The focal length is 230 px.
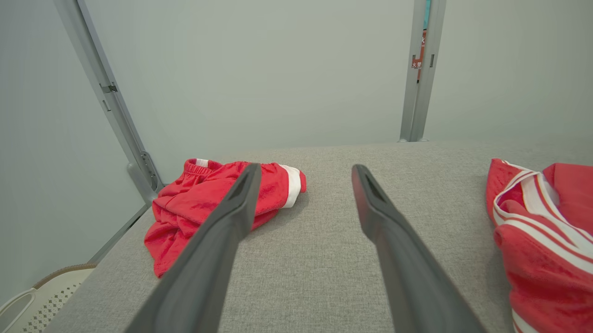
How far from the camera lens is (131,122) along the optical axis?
0.805 metres

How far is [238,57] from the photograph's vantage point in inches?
26.28

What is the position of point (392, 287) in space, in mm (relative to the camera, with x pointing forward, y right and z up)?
(66, 29, -38)

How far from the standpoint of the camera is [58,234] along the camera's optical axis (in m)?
0.527

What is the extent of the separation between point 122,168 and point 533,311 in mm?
936

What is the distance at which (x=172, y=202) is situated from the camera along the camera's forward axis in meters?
0.289

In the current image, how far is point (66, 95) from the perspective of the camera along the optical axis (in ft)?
1.819

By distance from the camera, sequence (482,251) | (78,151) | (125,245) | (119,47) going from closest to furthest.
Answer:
(482,251) < (125,245) < (78,151) < (119,47)

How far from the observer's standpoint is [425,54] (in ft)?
2.029

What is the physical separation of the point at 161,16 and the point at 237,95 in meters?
0.304

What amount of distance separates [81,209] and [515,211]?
0.887 metres

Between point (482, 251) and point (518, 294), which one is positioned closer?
point (518, 294)

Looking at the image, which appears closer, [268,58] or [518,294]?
[518,294]

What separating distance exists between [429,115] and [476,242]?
1.881 ft

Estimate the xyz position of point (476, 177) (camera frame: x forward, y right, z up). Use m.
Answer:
(0.312, 0.255, -0.024)

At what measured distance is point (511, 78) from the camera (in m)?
0.623

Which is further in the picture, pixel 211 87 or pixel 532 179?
pixel 211 87

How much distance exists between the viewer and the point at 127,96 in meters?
0.759

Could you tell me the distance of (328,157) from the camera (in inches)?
16.26

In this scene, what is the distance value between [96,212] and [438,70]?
3.499 feet

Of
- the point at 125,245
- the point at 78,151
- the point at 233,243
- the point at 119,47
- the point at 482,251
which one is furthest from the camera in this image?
the point at 119,47

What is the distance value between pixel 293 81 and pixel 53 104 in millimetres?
623

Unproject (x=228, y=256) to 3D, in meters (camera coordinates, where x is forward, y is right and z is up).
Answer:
(0.071, -0.022, -0.031)
